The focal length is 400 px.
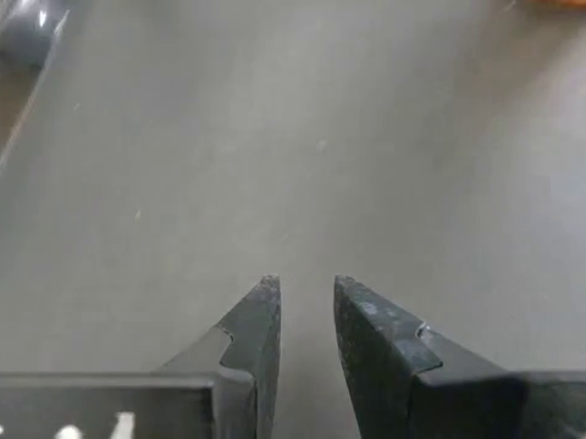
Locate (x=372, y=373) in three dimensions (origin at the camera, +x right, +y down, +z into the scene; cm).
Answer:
(1.6, 3.0, 7.8)

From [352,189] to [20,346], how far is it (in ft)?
0.470

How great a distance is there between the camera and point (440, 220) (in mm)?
175

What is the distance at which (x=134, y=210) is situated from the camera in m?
0.162

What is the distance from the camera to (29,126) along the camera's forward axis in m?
0.177

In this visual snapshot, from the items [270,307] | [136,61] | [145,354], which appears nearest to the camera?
[270,307]

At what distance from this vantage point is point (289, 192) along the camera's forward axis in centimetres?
17.4

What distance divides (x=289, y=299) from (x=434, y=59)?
0.159 meters

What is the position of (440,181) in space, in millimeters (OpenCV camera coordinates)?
(67, -18, 184)

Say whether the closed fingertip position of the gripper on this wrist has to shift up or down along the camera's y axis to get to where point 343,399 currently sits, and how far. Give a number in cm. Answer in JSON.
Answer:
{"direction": "down", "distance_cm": 4.3}

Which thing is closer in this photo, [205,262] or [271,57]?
[205,262]

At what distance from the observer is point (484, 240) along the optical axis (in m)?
0.172

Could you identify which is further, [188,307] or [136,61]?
[136,61]

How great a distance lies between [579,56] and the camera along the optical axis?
22.9 cm

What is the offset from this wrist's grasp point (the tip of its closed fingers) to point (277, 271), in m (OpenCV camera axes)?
(-0.011, 0.001, 0.047)

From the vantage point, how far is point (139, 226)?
0.524ft

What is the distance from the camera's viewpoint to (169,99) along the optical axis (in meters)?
0.190

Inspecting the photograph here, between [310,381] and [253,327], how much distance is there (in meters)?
0.078

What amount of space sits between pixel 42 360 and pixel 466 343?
155 mm

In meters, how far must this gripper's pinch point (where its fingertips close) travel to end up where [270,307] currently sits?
0.029

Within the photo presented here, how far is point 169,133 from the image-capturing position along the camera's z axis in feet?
0.594

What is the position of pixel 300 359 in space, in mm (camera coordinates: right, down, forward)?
(3, 51, 143)

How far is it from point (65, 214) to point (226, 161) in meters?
0.071

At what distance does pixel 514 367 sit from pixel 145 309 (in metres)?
0.139

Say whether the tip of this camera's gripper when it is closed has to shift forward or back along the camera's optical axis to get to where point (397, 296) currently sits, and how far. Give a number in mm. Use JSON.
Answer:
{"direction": "forward", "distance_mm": 48}

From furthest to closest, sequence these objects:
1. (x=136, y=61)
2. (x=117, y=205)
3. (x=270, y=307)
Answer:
(x=136, y=61) > (x=117, y=205) > (x=270, y=307)

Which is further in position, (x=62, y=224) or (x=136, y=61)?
(x=136, y=61)
